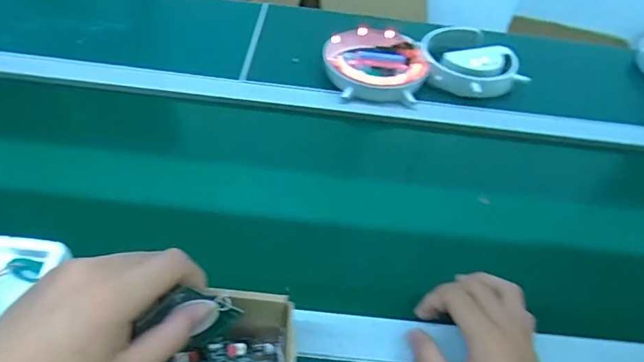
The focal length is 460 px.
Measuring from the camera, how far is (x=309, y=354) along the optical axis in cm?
38.6

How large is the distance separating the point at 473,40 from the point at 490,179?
0.778ft

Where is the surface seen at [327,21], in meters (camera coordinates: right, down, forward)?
(0.009, -0.266, 0.775)

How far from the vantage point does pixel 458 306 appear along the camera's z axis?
0.363 meters

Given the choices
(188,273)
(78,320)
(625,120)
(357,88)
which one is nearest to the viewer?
(78,320)

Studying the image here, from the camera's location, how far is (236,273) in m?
0.850

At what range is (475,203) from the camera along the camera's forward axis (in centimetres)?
81.2

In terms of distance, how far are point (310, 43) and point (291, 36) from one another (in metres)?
0.039

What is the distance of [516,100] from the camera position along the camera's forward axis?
1.101 m

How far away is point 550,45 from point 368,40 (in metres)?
0.492

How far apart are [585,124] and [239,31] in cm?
59.6

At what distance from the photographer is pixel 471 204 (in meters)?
0.814

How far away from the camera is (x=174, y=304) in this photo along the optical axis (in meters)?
0.292

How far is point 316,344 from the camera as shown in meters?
0.391

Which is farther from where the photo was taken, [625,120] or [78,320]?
[625,120]

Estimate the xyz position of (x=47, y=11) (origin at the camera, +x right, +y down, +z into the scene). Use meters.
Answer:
(-0.443, -0.274, 0.751)

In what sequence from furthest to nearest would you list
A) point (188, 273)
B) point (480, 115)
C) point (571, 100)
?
point (571, 100)
point (480, 115)
point (188, 273)

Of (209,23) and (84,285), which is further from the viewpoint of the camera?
(209,23)

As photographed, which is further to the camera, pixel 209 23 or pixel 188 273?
pixel 209 23

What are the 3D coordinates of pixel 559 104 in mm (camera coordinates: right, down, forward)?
(519, -166, 1012)

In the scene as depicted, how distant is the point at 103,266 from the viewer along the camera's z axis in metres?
0.250

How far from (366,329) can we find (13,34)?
2.206 ft

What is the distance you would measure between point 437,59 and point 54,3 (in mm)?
627
